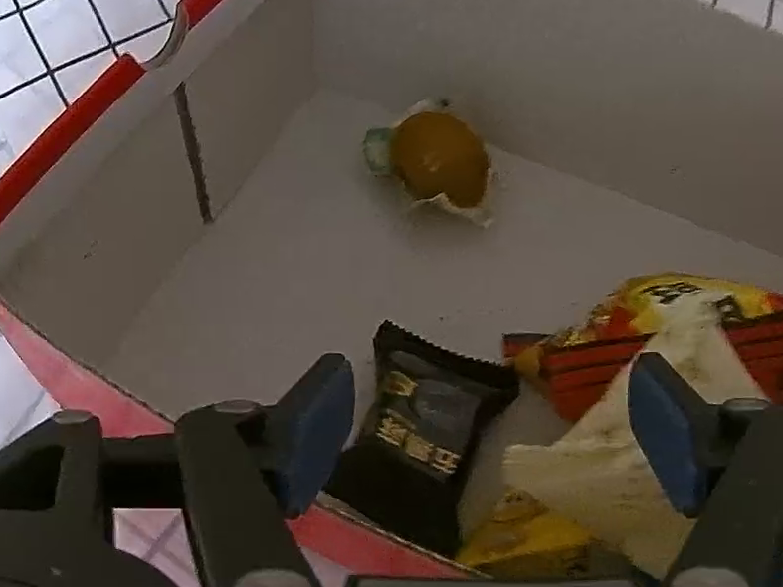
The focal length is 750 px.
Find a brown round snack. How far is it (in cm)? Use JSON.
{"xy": [437, 154], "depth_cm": 30.9}
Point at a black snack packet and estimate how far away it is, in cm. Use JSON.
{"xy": [403, 474], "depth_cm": 22.2}
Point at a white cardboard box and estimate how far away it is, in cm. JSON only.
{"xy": [199, 231], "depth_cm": 29.6}
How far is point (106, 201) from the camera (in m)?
0.223
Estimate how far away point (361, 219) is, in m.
0.316
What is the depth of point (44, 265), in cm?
19.8
